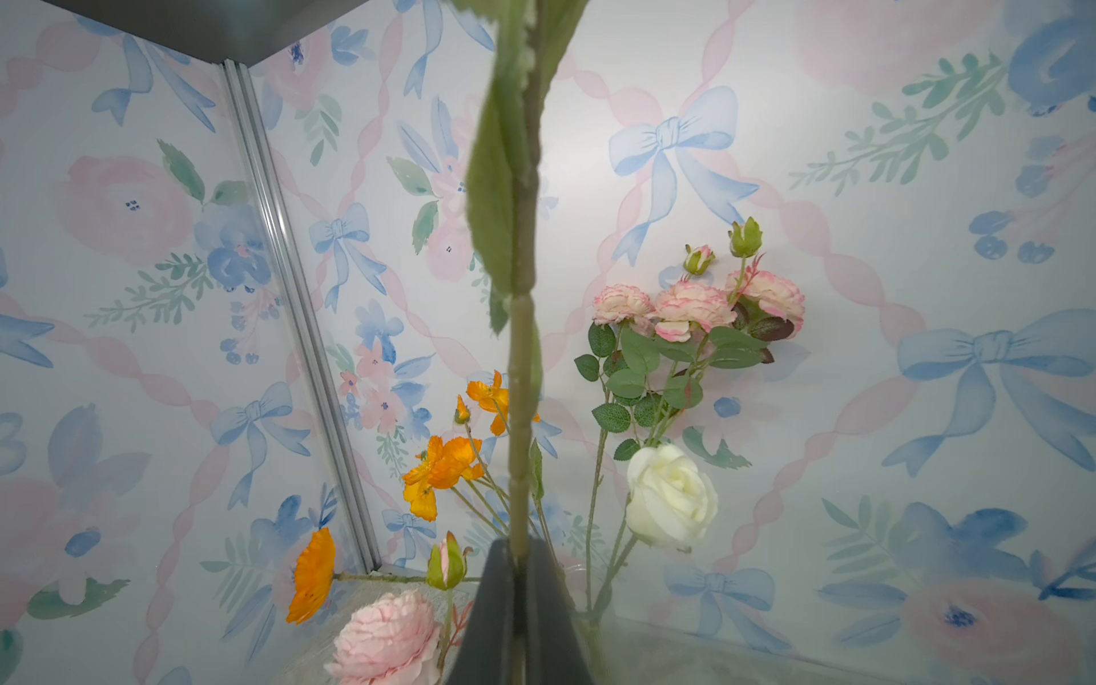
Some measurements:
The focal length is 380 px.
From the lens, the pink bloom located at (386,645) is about 22.7 centimetres away.
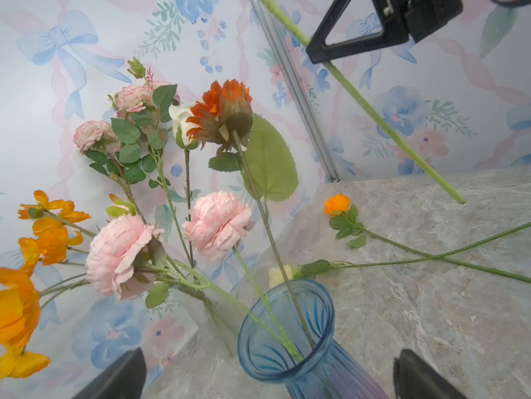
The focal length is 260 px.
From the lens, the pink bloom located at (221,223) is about 26.6 centimetres away.
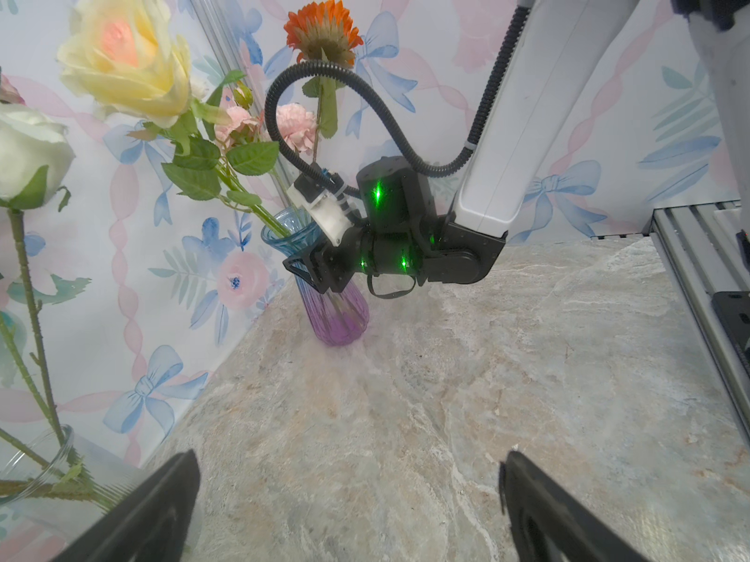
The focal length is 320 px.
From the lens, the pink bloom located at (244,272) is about 72.4 centimetres away.
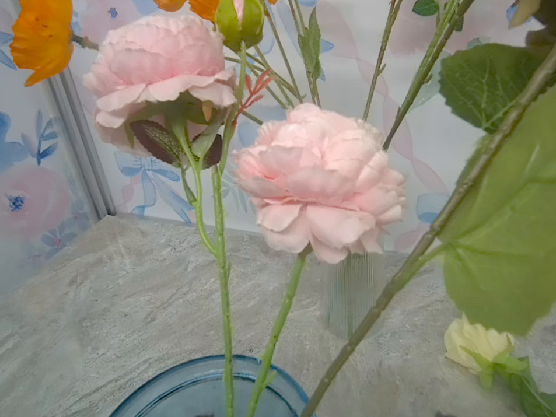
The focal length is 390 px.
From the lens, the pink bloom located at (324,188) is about 14.9 centimetres away.
